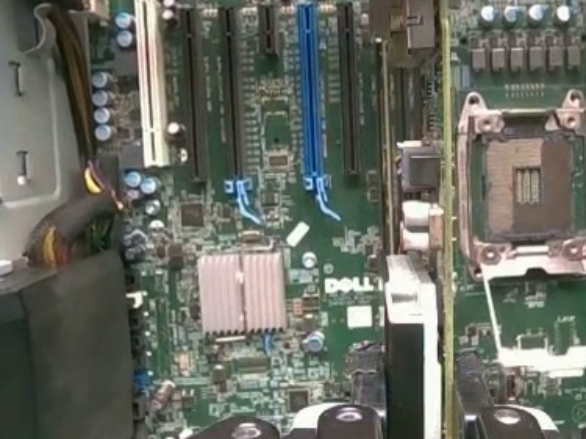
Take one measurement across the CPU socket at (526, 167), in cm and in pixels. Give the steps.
Physical span ~ 8.7 cm
Endpoints: (525, 108), (530, 269)
Apparent span = sqrt((530 - 525)**2 + (269 - 108)**2) = 161 px
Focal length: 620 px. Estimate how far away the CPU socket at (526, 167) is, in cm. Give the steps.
Distance = focal length * physical span / apparent span = 620 * 8.7 / 161 = 33.5 cm
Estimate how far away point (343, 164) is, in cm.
33.3
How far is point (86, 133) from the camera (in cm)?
31.8
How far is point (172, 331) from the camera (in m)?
0.336
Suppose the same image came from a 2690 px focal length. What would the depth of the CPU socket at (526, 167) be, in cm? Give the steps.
Distance = focal length * physical span / apparent span = 2690 * 8.7 / 161 = 145.4 cm
